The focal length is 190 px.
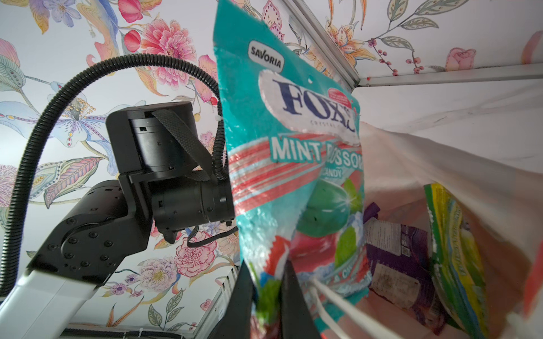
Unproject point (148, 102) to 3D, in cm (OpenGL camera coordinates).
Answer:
(-28.4, 13.6, -46.0)

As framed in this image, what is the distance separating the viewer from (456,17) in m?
0.342

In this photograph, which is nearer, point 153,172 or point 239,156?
point 239,156

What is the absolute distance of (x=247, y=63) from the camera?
0.080 meters

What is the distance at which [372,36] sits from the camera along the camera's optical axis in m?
0.476

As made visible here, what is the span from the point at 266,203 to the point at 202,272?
70.8cm

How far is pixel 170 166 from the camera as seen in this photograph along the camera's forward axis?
0.160m

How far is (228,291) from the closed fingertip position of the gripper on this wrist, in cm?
68.5

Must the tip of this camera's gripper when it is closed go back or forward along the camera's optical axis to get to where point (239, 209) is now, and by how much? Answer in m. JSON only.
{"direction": "back", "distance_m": 0.025}

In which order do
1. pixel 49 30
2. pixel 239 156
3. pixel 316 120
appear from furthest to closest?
pixel 49 30 → pixel 316 120 → pixel 239 156

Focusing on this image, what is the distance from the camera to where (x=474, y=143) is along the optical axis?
1.053 ft

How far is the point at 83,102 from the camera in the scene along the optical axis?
415 mm

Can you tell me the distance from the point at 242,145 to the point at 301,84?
5.0 centimetres

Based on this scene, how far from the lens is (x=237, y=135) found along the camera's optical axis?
0.072 metres

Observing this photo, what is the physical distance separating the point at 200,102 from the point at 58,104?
14.10 inches

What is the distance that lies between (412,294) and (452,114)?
0.320 m

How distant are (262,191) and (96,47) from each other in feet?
1.771

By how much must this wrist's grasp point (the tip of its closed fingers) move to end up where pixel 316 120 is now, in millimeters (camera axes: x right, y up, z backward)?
(25, 71, -1)

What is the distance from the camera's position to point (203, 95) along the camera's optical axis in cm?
50.5

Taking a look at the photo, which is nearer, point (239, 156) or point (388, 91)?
point (239, 156)

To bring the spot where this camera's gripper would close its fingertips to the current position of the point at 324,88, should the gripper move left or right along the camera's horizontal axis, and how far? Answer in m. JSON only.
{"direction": "right", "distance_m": 0.036}

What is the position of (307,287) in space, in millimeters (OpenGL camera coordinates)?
(19, -54, -88)

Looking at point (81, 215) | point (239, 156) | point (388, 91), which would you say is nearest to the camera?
point (239, 156)

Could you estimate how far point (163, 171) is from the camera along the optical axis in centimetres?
15.9

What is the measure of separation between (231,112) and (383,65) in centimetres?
61.3

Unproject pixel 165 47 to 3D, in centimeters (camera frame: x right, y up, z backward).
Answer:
(-23.4, 25.3, -44.7)

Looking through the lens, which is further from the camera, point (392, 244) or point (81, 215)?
point (392, 244)
